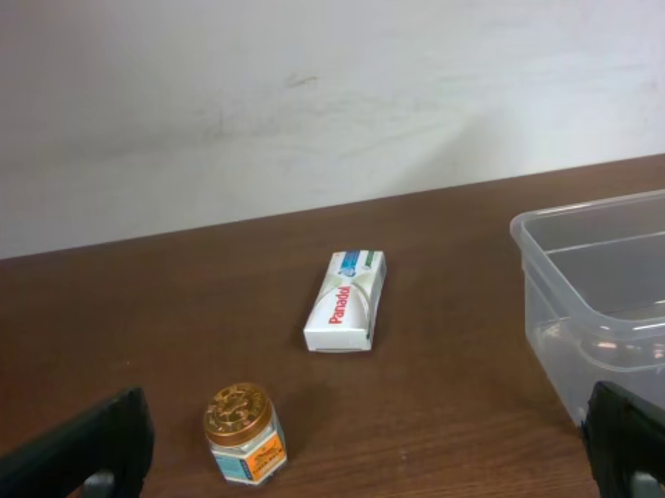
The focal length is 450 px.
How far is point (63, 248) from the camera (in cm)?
62.3
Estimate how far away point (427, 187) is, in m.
0.623
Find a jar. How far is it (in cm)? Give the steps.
Position in the image: (243, 429)
Edge pixels: (211, 446), (279, 423)
Size in pixels = √((279 − 211)² + (446 − 423)²) = 72 px
True size ≈ 3.9 cm
Distance from the camera = focal length × true size / size in pixels = 450 × 3.9 / 72 = 24.4 cm
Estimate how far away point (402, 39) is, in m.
0.531
